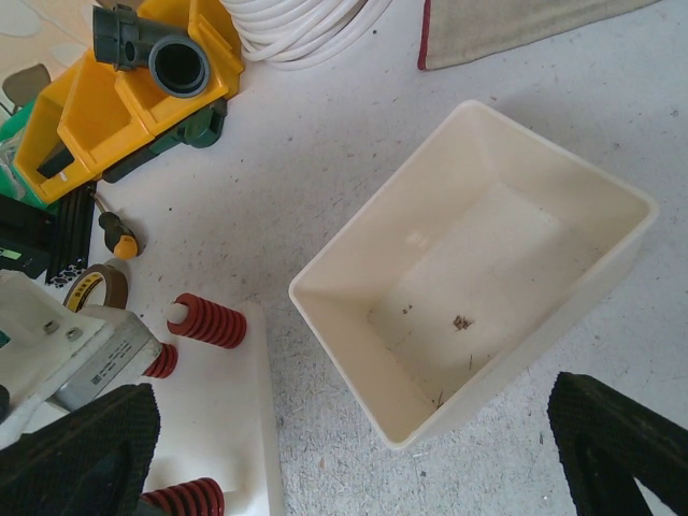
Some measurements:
(1) What is the forward (approach-axis) distance from the jaw tips to the open white bin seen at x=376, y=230?
Solution: 15.2 cm
(2) Sideways move to line up with the open white bin, please.
Solution: right by 1.7 cm
